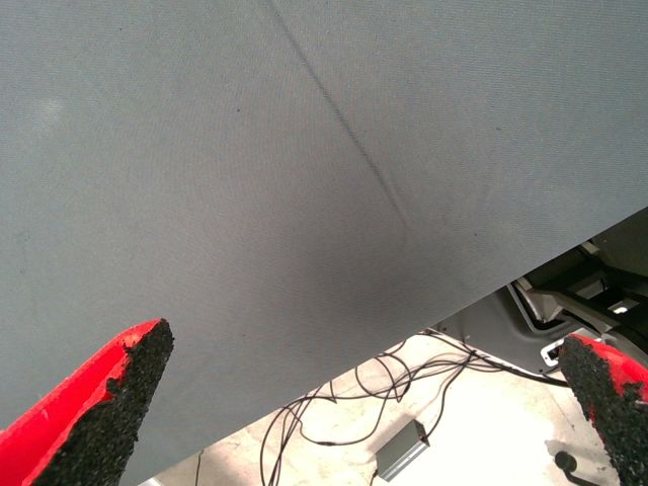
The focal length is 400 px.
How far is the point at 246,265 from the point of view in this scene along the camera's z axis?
24.0 centimetres

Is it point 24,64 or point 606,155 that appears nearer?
point 24,64

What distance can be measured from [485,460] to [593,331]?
103.6 cm

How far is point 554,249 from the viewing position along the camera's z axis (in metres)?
0.242

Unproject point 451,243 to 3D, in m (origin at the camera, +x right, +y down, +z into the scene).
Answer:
(0.073, -0.002, 0.239)

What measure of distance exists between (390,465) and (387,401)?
0.221m

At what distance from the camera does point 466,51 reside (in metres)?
0.205

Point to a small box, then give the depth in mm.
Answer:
[404, 448], 1352 mm

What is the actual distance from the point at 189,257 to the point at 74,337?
97 mm

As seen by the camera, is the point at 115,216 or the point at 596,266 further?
the point at 596,266

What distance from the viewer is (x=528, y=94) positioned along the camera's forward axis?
8.37 inches

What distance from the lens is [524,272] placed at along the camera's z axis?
24.6cm

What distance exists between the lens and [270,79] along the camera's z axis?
206 millimetres

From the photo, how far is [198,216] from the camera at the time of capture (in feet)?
0.752

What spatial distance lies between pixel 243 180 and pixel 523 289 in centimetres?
78.0

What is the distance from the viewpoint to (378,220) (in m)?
0.233

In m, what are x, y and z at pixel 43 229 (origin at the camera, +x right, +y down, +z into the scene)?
(-0.169, -0.011, 0.229)
